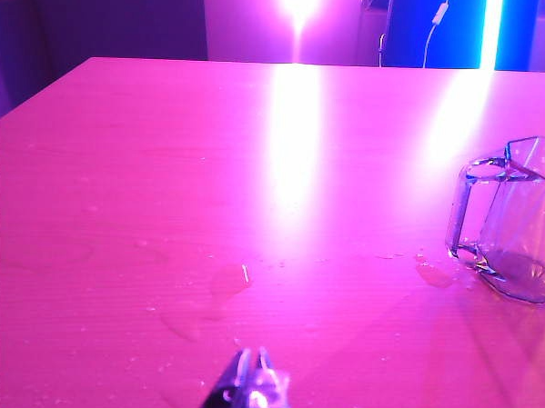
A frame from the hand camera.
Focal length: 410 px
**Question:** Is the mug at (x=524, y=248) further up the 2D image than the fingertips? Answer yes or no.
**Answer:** yes

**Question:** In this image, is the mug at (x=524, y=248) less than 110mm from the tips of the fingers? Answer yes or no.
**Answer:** no

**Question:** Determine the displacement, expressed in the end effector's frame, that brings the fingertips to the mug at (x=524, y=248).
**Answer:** right by 166mm / down by 86mm / forward by 170mm

